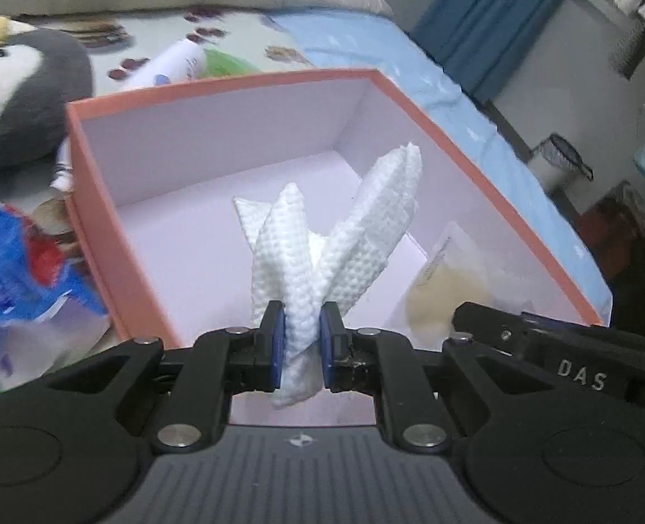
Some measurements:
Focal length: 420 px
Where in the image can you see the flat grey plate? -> I can't spot any flat grey plate.
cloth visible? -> yes
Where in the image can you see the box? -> 443,144
